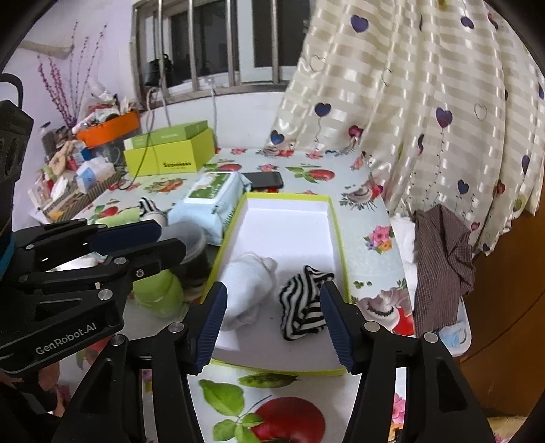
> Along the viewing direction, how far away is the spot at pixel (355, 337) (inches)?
2.8 inches
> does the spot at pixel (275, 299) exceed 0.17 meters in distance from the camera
yes
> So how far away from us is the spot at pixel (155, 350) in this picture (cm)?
6.0 centimeters
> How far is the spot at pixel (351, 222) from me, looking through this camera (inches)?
13.8 inches
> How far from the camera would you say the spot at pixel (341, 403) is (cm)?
14.3 centimeters
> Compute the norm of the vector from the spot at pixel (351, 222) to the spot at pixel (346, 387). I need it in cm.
26.8 centimeters
